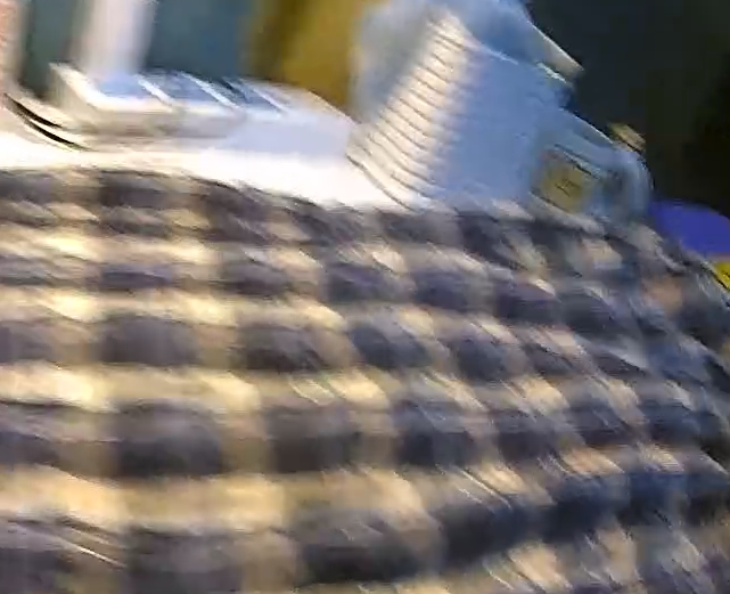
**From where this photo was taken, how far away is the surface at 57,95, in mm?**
approx. 367 mm

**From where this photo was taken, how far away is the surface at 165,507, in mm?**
approx. 168 mm

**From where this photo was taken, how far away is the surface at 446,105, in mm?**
approx. 406 mm

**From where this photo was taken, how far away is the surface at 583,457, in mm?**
approx. 258 mm

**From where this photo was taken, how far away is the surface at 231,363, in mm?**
approx. 225 mm

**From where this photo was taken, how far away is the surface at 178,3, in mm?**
approx. 393 mm

